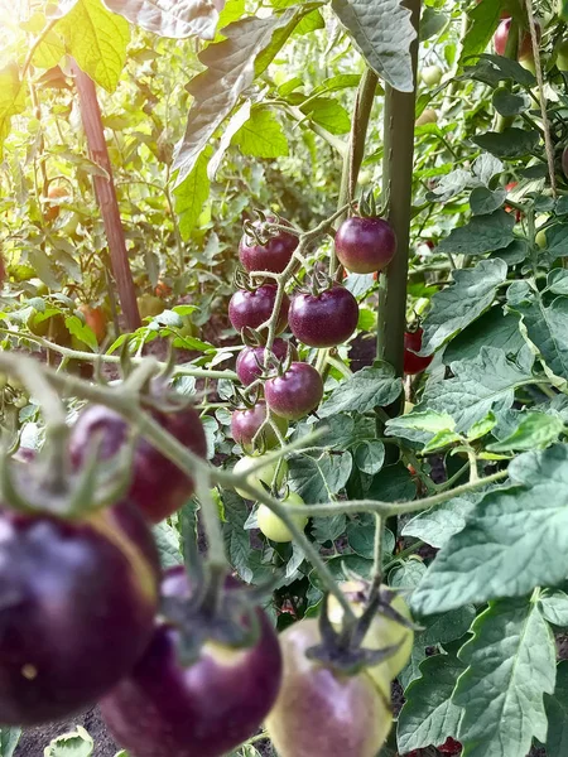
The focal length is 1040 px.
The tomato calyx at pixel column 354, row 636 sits 0.241 m from the camera.
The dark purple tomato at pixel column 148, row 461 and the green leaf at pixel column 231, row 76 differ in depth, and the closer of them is the dark purple tomato.
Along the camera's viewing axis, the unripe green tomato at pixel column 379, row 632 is 0.257 m out.
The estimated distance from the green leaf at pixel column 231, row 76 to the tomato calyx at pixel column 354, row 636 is 0.229 m.
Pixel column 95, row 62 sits 0.433 m from the camera.
